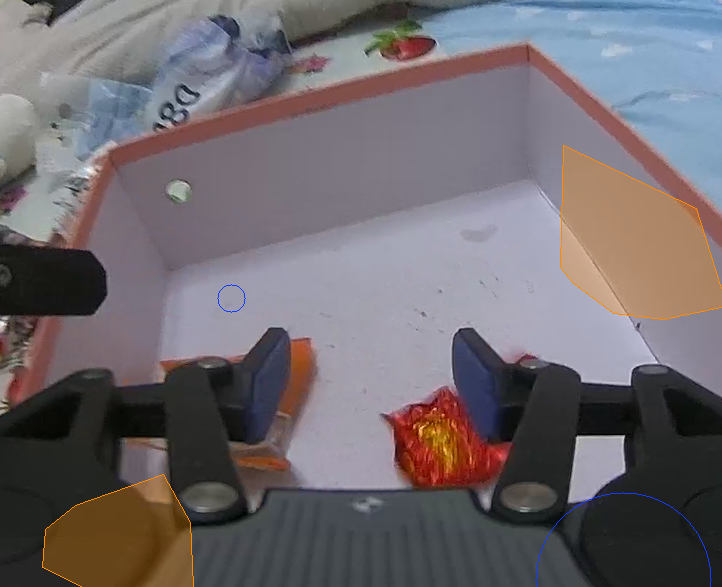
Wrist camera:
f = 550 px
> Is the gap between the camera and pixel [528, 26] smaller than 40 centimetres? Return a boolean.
False
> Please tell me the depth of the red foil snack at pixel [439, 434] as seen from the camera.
Roughly 25.7 centimetres
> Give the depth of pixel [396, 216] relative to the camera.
Roughly 40.5 centimetres
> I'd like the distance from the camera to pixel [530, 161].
Roughly 39.0 centimetres
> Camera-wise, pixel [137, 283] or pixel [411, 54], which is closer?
Pixel [137, 283]
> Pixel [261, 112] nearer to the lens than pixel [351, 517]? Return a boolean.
False
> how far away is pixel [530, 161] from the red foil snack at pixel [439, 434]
Roughly 23.3 centimetres
